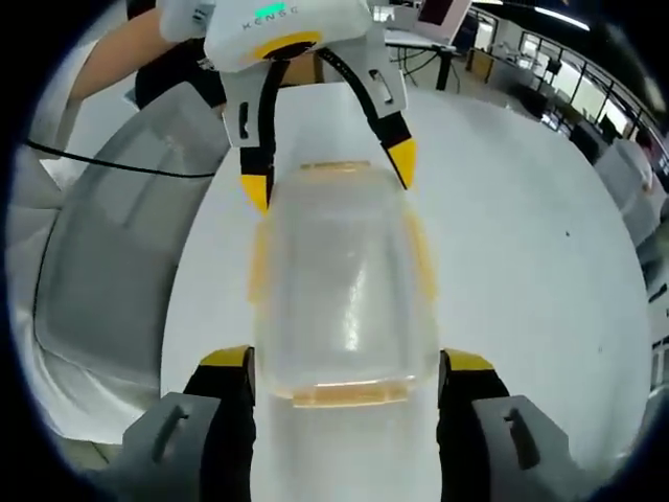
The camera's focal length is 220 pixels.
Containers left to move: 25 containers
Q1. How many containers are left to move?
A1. 25 containers

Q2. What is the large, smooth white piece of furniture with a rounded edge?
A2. Table

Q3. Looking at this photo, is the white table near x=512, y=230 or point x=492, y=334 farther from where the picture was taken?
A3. the white table near x=512, y=230

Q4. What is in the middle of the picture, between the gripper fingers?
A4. It is a clear plastic container with yellowish clips on its sides.

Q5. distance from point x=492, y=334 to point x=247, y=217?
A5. 30.9 cm

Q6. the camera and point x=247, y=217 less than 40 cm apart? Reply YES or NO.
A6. YES

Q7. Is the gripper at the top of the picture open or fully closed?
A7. The gripper at the top is open, with its two fingers apart.

